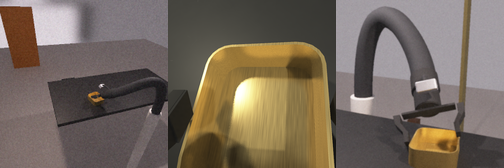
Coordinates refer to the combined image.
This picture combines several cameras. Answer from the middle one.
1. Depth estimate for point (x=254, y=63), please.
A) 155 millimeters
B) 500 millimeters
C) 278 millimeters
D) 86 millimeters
A
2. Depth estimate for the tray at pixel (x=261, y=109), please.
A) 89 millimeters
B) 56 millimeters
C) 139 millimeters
C
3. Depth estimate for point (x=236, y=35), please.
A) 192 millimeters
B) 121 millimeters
A
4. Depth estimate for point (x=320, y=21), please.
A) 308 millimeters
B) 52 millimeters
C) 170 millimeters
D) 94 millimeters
C
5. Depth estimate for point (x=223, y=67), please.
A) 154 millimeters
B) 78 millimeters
A
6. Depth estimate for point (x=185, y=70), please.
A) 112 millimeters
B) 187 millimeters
B
